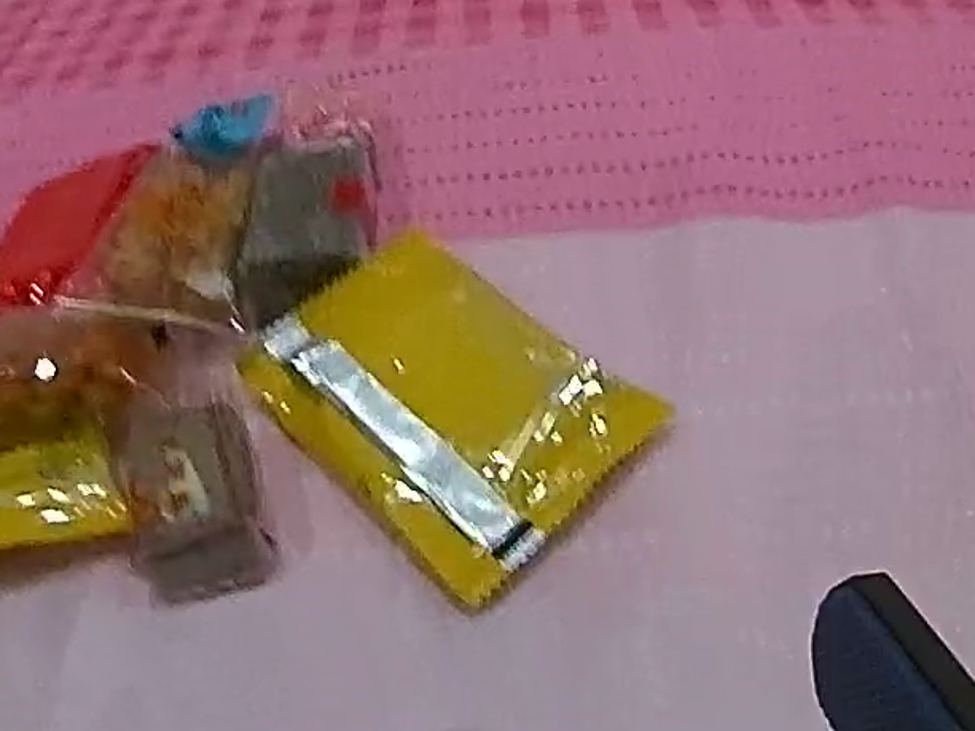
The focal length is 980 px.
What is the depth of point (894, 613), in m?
0.09
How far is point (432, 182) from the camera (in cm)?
34.3
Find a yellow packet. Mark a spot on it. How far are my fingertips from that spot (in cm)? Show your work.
Where the fingertips would meet: at (409, 567), depth ≈ 12.9 cm
Yellow packet: at (451, 410), depth ≈ 24.3 cm
Forward = object depth − fingertip depth = 24.3 − 12.9 = 11.4 cm
Right of the fingertips ≈ 1.1 cm
Down from the fingertips ≈ -0.8 cm
Total distance = √(forward² + right² + down²) = √(11.4² + 1.1² + (-0.8)²) = 11.5 cm
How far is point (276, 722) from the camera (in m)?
0.20
